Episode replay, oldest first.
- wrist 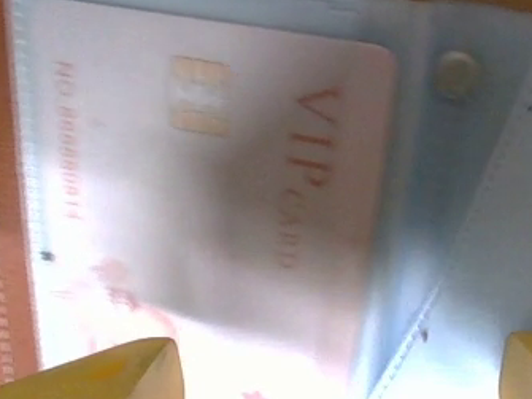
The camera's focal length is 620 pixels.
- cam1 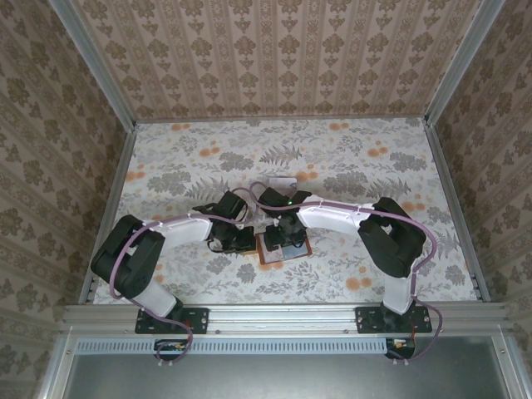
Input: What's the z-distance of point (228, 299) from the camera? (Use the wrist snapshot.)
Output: 0.105 m.
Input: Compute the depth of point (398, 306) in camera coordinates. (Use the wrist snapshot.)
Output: 0.099 m.
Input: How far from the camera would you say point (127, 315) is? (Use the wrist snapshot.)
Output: 0.113 m.
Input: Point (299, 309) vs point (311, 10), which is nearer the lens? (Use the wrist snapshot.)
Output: Point (311, 10).
